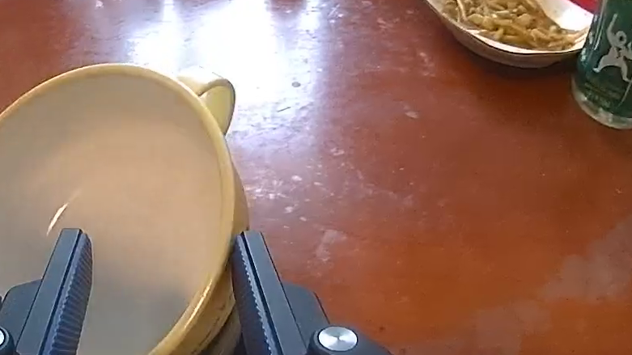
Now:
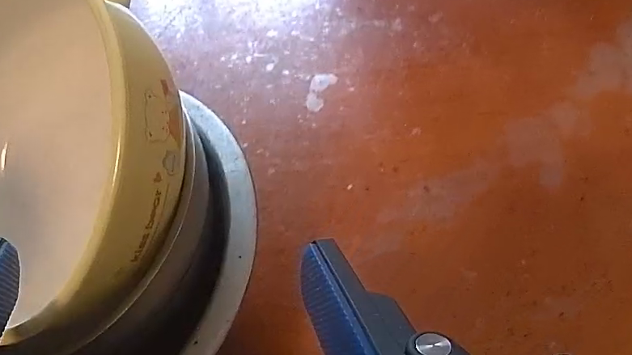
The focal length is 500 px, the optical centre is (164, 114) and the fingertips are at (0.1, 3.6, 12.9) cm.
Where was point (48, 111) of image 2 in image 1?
[111, 204]
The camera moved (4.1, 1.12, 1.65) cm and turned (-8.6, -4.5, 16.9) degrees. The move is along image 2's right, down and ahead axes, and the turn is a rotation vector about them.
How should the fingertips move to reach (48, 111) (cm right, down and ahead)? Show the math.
Match in image 1: (111, 204)
Lens distortion: small
Corrected for the turn = (111, 204) rotated by (8.6, 4.5, -16.9) degrees = (167, 134)
Disparity in x = 167 - 48 = 119 px
Pixels from centre = 167 - 164 = 3 px
Depth = (focal length · move right - pixels from centre · move ahead) / disparity = (500 · 4.1 - 3 · 1.65) / 119 = (2050 - 4.95) / 119 = 2045.05 / 119 = 17.2 cm
Right of the camera = (x - centre x) · depth / focal length = (48 - 164) · 17.2 / 500 = -4.0 cm
Down from the camera = (y - centre y) · depth / focal length = (111 - 114) · 17.2 / 500 = -0.1 cm
Offset = (right, down, depth) - fingertips = (-4.0, -0.1, 17.2) - (0.1, 3.6, 12.9) = (-4.1, -3.7, 4.3) cm
If I closed now, would that point be between the fingertips? no
